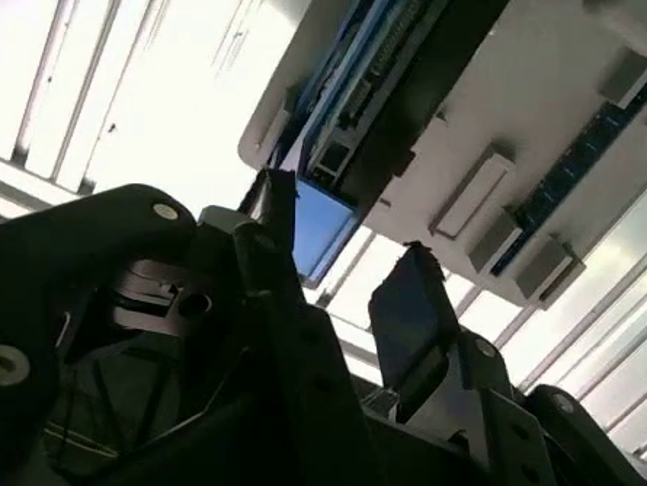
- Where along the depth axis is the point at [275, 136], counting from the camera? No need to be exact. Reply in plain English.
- I'd estimate 0.30m.
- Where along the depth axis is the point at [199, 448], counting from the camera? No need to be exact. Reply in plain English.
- I'd estimate 0.07m.
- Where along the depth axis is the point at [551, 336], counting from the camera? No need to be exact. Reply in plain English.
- I'd estimate 0.39m.
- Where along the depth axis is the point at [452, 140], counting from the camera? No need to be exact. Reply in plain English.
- I'd estimate 0.31m.
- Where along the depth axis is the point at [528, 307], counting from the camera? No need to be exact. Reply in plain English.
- I'd estimate 0.38m.
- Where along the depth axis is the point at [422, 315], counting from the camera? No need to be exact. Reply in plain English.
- I'd estimate 0.14m.
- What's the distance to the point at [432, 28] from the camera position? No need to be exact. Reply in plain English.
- Estimated at 0.15m.
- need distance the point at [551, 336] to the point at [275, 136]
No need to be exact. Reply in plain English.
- Close to 0.23m.
